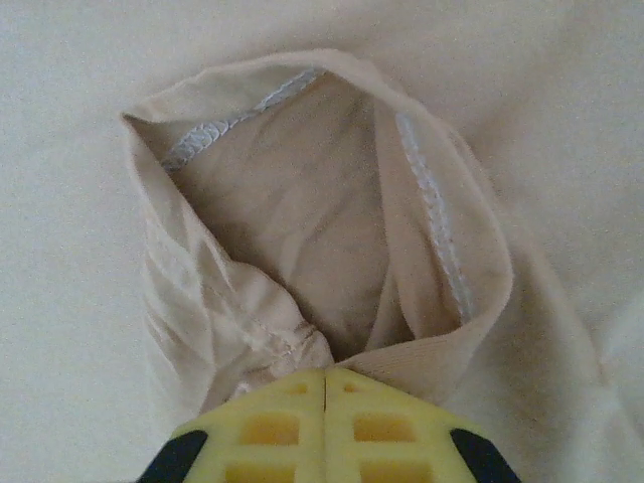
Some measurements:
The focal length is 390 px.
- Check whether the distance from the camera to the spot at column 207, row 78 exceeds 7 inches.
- no
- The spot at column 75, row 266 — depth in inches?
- Estimated at 4.7 inches.
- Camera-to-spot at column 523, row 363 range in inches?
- Maybe 4.0 inches.
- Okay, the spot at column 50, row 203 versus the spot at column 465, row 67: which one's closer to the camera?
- The spot at column 465, row 67.
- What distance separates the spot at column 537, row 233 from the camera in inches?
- The depth is 3.6 inches.
